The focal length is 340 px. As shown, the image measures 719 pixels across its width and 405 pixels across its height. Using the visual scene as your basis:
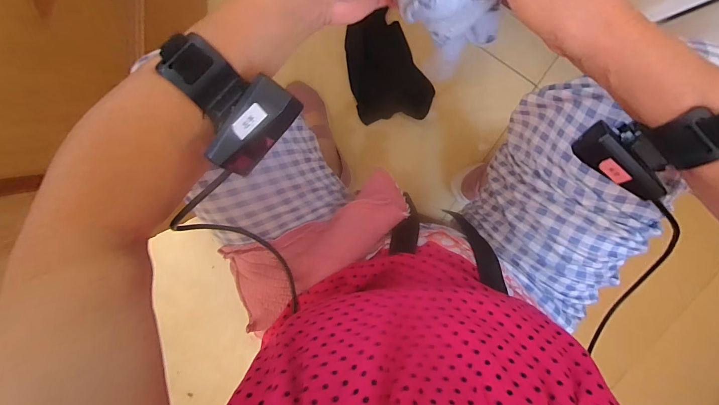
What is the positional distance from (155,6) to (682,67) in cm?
65.9

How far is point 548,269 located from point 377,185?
0.706 feet

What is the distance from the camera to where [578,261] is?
1.151 ft

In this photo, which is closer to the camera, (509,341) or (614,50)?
(614,50)

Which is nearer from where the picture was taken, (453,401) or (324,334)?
(453,401)

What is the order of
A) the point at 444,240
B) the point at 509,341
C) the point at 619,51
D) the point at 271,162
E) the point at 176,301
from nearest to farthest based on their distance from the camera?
the point at 619,51 < the point at 509,341 < the point at 271,162 < the point at 444,240 < the point at 176,301

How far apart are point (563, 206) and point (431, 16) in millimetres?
223

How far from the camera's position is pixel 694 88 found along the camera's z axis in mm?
203

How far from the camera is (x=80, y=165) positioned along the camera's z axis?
0.21m

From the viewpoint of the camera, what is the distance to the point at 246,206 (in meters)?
0.33

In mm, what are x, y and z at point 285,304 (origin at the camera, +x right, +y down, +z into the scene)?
(-85, 118, 388)

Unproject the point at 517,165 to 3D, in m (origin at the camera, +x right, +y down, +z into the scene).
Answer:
(0.182, -0.043, 0.389)

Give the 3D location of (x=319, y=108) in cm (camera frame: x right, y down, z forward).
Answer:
(-8.1, -18.9, 67.8)

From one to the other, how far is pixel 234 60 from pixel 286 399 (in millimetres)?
224

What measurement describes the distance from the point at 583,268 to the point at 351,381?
0.918 feet

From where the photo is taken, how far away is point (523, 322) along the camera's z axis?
0.905 feet

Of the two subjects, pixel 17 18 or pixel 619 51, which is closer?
pixel 619 51

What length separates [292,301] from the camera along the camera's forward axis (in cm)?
37.8

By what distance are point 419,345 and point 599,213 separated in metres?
0.21

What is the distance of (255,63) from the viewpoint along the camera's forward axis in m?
0.24

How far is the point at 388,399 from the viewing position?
22.0 cm

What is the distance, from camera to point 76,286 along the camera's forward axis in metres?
0.21

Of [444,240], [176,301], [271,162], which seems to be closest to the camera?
[271,162]
